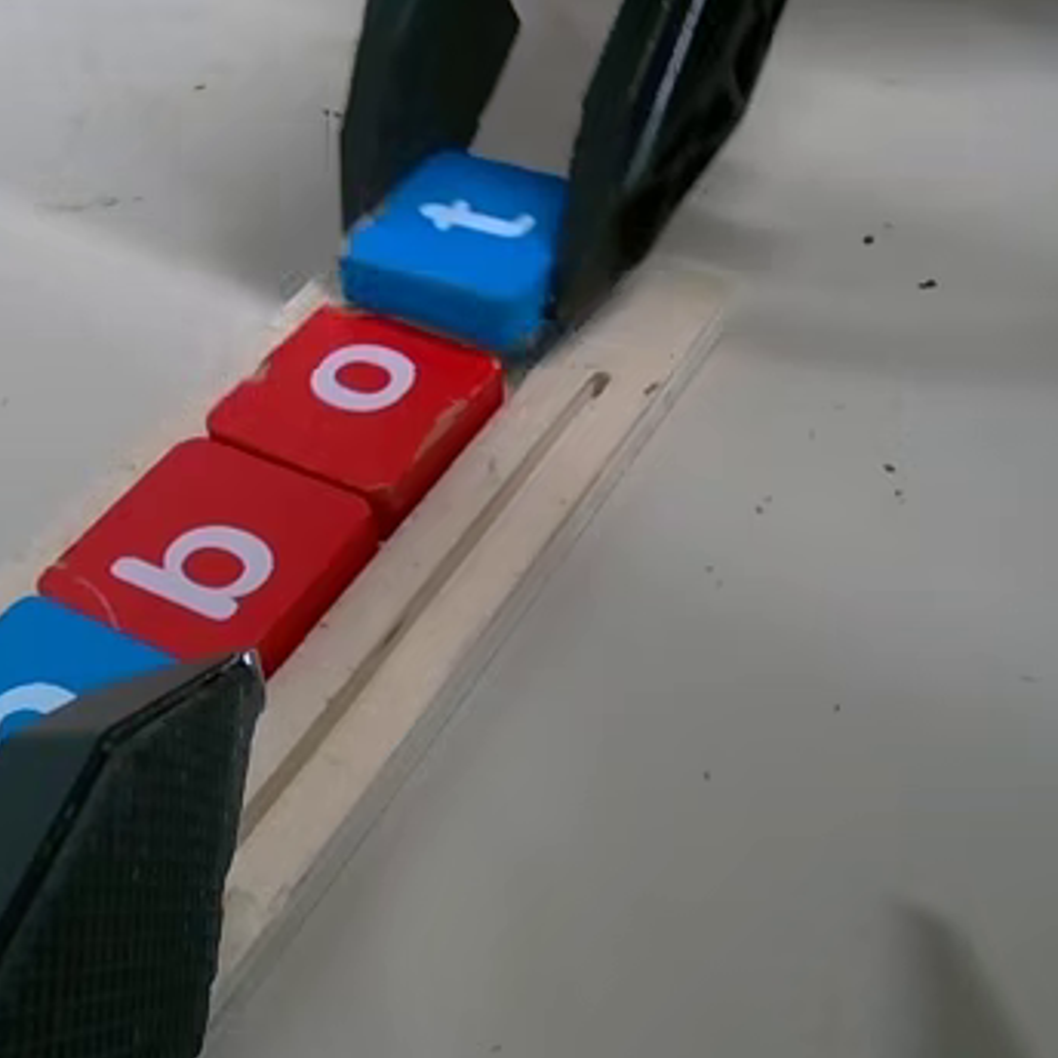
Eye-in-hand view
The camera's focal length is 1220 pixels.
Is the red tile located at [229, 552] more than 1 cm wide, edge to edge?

Yes

